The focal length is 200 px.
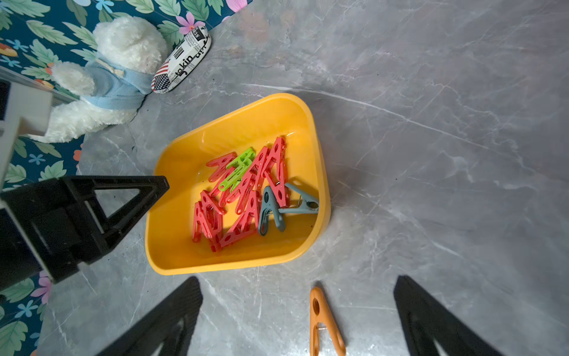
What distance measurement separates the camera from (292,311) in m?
0.222

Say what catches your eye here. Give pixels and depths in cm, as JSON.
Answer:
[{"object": "orange clothespin", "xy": [323, 321], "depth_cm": 19.4}, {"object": "printed case", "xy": [181, 64], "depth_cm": 39.6}, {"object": "white plush toy", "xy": [107, 86], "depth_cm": 39.2}]

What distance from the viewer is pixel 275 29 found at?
1.126 ft

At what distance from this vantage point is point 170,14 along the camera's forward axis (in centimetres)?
41.8

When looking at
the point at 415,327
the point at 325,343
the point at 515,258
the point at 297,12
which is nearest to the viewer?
the point at 415,327

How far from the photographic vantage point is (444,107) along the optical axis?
0.208 meters

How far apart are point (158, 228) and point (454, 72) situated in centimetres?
39.6

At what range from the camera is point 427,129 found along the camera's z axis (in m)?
0.210

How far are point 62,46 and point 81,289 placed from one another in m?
0.502

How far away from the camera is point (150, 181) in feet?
0.681

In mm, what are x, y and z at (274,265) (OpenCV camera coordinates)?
(-20, 105, 244)

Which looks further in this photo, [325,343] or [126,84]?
[126,84]

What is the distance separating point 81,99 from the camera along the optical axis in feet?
1.332

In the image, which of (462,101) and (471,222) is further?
(462,101)

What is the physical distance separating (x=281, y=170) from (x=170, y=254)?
0.178 metres

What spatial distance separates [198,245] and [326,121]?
0.248 metres

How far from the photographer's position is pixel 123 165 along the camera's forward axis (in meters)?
0.447

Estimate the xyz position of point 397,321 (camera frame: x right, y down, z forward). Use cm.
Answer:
(9.7, 12.6, 18.3)
